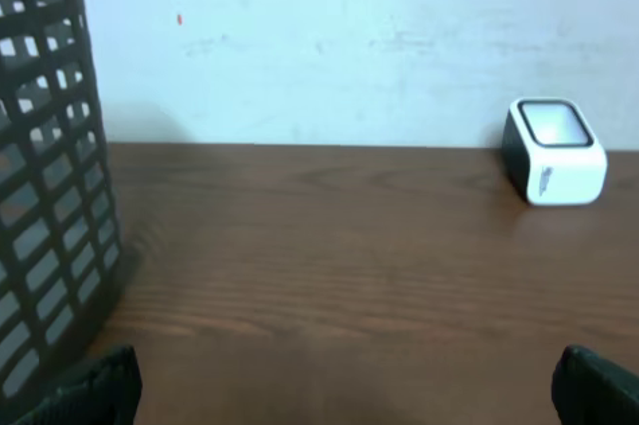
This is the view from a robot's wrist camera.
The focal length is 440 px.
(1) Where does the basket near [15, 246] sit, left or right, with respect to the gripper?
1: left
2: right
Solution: 1
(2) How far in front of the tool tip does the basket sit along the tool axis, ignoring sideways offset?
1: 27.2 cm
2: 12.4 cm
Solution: 2
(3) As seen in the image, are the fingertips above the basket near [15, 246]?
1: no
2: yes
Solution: 1
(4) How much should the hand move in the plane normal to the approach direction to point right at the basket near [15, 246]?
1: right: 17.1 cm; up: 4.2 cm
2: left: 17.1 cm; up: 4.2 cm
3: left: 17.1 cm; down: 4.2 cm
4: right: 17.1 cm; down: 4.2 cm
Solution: 3
